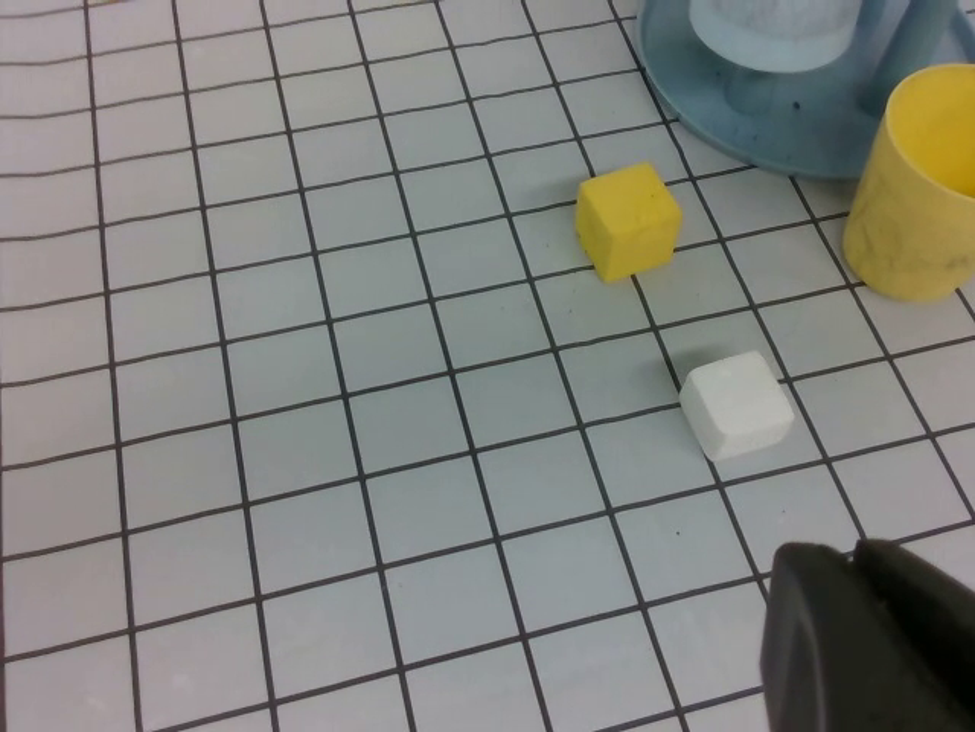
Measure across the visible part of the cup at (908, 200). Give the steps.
Physical span ≈ 10.7 cm
Opposite edges: (908, 77), (908, 299)
Apparent span = 299 - 77 = 222 px
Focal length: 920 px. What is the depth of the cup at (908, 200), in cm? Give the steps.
Distance from the camera = focal length × physical span / apparent span = 920 × 10.7 / 222 = 44.3 cm
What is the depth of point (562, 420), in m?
0.434
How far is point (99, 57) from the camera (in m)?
0.552
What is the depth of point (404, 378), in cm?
44.3
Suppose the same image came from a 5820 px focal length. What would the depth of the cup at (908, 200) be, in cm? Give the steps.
Distance from the camera = focal length × physical span / apparent span = 5820 × 10.7 / 222 = 280.5 cm
